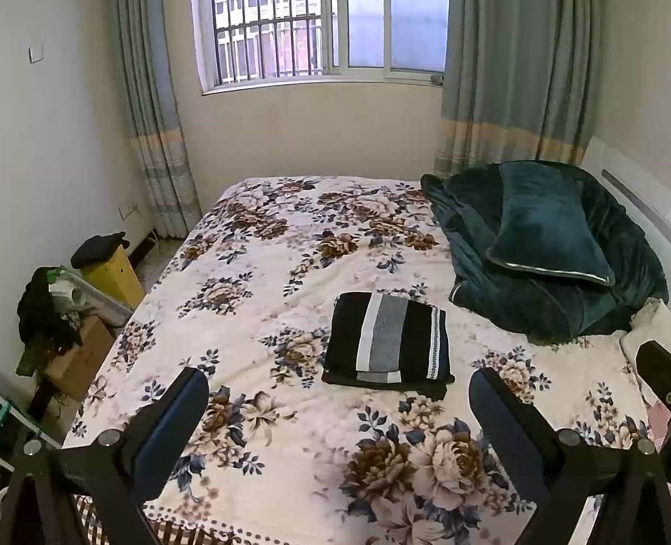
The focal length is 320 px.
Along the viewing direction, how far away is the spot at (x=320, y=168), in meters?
1.759 meters
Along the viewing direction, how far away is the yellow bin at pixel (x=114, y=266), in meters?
1.314 meters
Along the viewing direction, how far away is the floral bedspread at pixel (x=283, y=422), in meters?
0.617 meters
